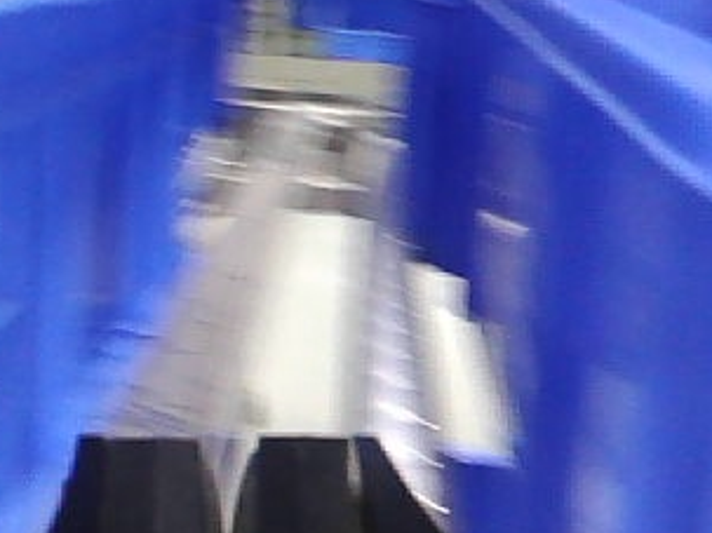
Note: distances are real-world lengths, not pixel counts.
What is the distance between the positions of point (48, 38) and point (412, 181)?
43.1 centimetres

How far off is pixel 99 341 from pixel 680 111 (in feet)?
1.02

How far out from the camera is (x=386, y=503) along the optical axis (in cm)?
10.4

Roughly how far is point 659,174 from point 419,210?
501mm

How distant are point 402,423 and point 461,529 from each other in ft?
0.27

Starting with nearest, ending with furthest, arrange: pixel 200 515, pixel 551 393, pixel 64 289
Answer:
pixel 200 515 → pixel 551 393 → pixel 64 289

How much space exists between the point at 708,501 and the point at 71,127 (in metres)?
0.22

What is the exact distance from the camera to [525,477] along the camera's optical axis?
0.35 metres

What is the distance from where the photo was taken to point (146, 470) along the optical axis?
0.10 metres

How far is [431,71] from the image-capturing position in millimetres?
684

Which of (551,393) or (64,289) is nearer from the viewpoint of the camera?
(551,393)

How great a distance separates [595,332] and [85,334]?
0.21m

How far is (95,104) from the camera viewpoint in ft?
1.24

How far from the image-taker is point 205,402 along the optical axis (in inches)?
16.83

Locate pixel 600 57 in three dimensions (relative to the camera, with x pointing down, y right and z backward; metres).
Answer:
(-0.042, 0.049, -0.240)

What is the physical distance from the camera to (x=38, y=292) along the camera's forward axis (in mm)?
337

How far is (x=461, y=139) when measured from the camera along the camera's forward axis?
571mm

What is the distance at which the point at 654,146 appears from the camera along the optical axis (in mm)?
196

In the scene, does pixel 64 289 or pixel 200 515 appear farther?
pixel 64 289

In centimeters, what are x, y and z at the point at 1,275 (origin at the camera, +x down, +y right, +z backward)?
(0.3, -9.3, -29.7)

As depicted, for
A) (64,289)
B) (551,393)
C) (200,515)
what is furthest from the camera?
(64,289)

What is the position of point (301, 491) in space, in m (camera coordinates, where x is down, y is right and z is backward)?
(0.020, -0.005, -0.104)
